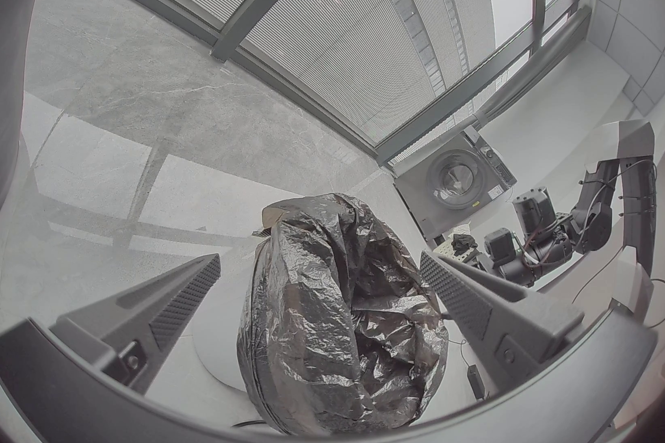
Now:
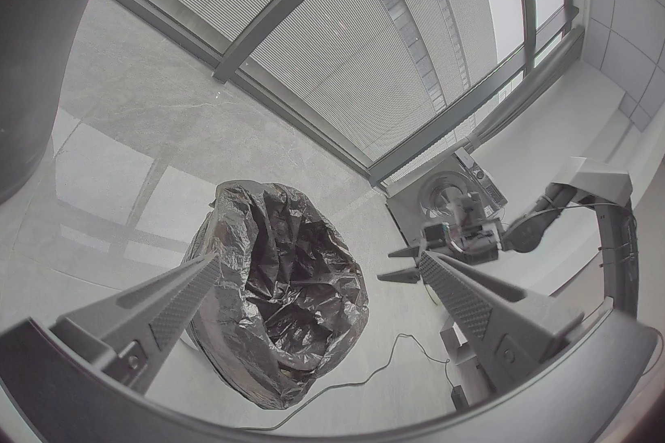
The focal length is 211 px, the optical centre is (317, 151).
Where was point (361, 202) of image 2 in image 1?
[367, 182]
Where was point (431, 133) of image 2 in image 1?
[439, 111]
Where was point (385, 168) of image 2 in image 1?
[392, 147]
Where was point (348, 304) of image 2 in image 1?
[426, 331]
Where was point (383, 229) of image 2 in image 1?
[393, 210]
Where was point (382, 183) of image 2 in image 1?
[389, 163]
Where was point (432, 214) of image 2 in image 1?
[443, 194]
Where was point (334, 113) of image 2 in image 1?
[342, 91]
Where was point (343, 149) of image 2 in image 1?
[350, 129]
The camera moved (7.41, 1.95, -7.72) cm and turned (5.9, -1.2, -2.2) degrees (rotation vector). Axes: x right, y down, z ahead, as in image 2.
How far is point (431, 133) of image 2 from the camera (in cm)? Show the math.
Same point in image 1: (439, 111)
Lens distortion: too large to triangulate
Depth ≈ 156.8 cm
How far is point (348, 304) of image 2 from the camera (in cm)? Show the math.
Same point in image 1: (426, 331)
Lens distortion: too large to triangulate
Depth ≈ 22.7 cm
